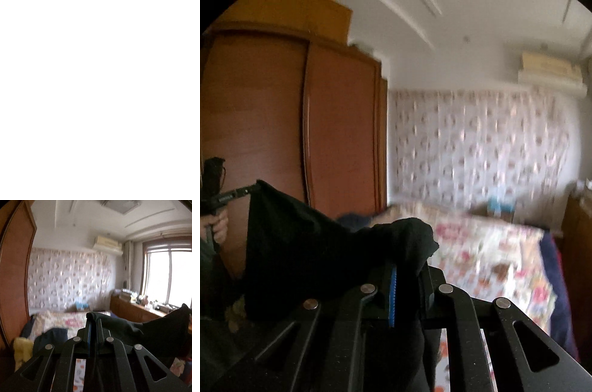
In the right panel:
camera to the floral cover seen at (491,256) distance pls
The floral cover seen at (491,256) sits about 1.01 m away.

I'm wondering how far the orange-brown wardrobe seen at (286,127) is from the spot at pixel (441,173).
Roughly 1.79 m in a straight line.

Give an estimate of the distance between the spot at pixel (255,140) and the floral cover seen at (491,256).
roughly 1.51 m

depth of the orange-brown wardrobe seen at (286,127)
About 0.90 m from the camera.

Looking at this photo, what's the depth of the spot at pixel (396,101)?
Depth: 2.31 m.

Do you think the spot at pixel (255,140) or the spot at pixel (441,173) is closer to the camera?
The nearer one is the spot at pixel (255,140).

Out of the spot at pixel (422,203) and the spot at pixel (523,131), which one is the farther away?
Farther: the spot at pixel (422,203)

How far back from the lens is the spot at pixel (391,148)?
About 2.49 m from the camera.

